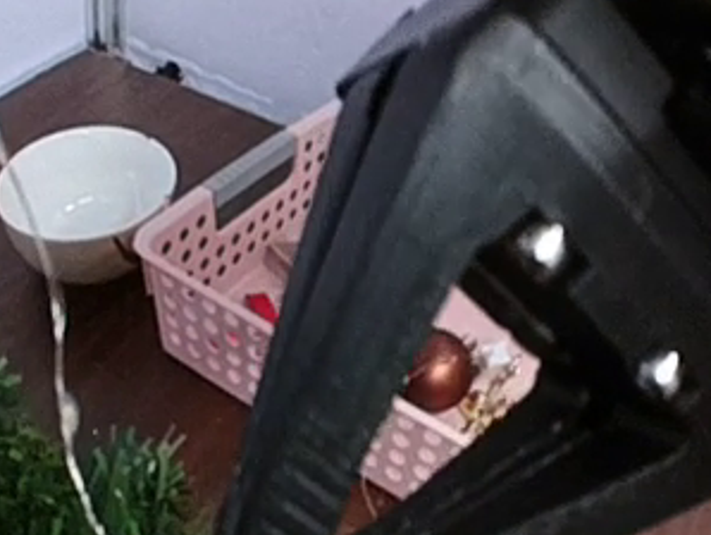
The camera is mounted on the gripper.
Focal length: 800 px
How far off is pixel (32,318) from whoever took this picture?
48.1cm or so.
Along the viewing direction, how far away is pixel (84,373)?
Pixel (84,373) sits about 45.5cm away.
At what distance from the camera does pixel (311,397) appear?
8.4cm from the camera.
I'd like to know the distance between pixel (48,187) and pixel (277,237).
I get 16.0cm.
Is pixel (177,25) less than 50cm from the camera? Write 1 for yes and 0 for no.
0
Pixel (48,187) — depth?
51.3cm.
